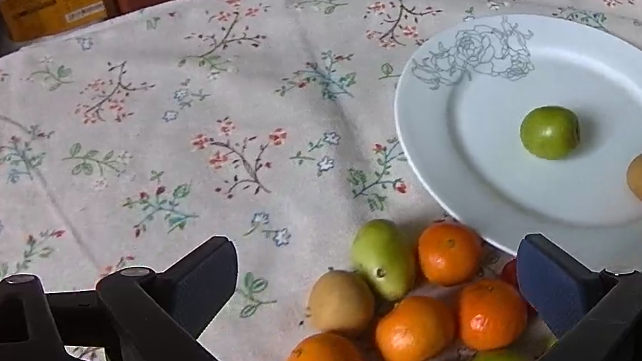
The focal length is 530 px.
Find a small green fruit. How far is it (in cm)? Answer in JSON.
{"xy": [549, 130], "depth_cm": 27.2}
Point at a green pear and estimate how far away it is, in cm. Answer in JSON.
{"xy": [383, 257], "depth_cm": 21.7}
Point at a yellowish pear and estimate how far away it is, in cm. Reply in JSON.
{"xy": [340, 301], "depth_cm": 20.2}
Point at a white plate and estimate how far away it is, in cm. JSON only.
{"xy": [468, 115], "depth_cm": 30.0}
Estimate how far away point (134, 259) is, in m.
0.231
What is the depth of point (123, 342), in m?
0.076
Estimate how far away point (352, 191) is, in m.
0.264
